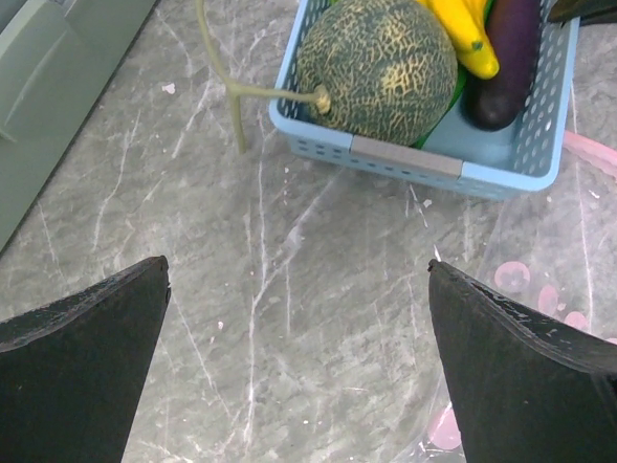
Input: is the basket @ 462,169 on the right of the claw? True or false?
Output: True.
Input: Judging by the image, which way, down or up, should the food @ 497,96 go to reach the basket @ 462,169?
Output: Down.
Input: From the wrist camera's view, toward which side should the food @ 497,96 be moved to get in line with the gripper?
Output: Left.
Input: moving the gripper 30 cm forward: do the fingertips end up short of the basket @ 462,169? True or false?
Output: False.
